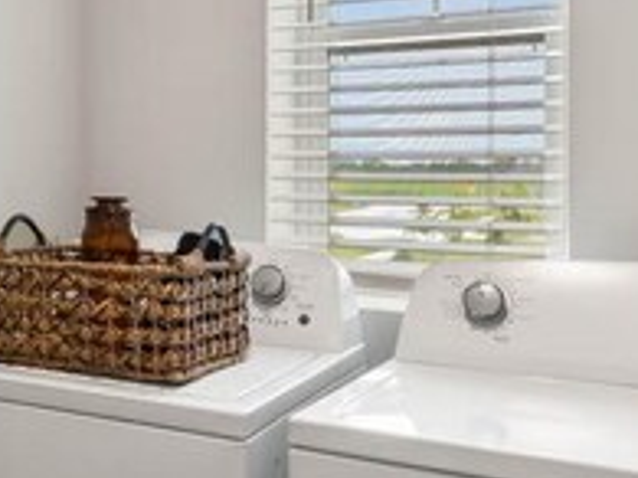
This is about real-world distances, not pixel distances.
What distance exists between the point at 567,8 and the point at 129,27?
2.87 feet

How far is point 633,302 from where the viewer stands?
65.5 inches

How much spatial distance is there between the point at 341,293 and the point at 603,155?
19.8 inches

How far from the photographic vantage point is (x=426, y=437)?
1.27 m

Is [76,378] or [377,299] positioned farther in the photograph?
[377,299]

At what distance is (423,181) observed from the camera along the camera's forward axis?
201 cm

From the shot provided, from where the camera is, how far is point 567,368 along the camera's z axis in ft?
5.45

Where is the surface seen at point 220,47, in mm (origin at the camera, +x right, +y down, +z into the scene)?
(-212, -403, 2116)

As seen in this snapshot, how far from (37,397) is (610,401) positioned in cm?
81

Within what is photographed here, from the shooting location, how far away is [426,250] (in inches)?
79.3

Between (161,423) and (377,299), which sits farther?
(377,299)

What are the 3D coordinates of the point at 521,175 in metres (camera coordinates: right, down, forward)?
(0.34, -0.12, 1.95)

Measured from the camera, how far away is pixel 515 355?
169 centimetres

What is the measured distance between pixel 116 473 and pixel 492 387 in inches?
22.8

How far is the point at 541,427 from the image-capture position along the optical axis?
137 centimetres

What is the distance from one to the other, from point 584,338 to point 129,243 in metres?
0.70

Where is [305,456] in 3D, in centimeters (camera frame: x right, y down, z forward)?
(-2, 27, 130)

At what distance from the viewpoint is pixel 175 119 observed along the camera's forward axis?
7.07 feet

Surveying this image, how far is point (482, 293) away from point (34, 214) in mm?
907

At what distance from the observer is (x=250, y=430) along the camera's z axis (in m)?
1.32
